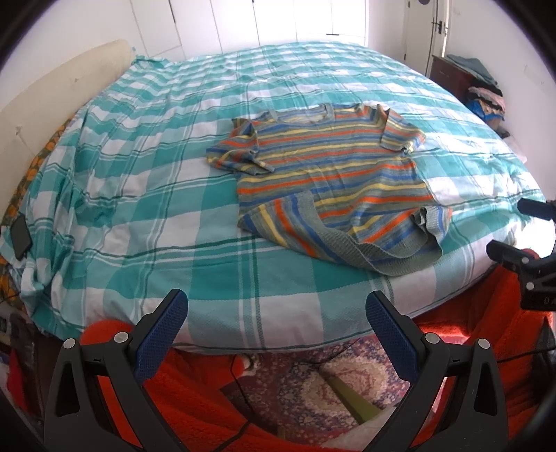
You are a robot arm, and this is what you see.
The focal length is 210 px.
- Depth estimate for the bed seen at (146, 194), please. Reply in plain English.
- The camera is 43 cm from the bed seen at (146, 194).
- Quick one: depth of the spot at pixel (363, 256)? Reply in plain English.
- Maybe 26 cm.
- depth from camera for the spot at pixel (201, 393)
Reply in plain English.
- 20 cm.
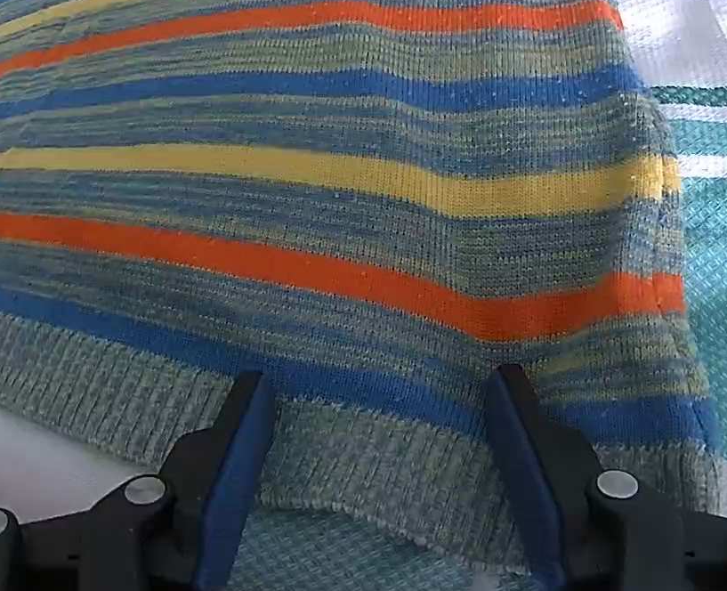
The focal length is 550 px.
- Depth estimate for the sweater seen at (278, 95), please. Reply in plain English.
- The camera is 14 cm from the sweater seen at (278, 95).
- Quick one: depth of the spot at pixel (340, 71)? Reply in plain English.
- Maybe 14 cm.
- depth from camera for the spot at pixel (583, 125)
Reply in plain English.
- 12 cm.
